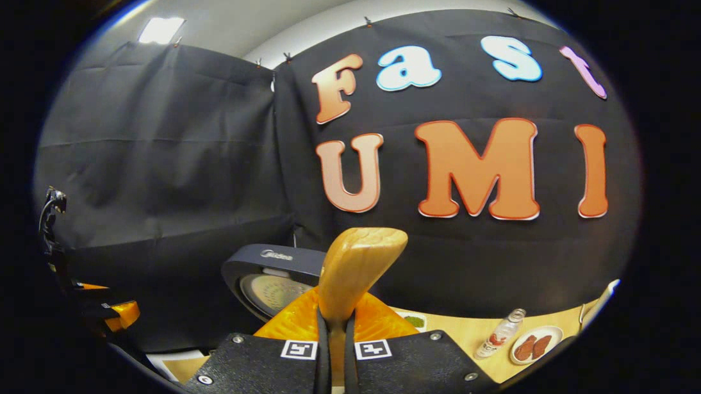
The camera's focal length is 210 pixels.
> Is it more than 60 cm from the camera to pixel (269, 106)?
Yes
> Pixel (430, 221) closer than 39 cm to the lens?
No
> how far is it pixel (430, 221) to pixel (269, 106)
Approximately 102.8 cm
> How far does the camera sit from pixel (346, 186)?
Approximately 74.9 cm
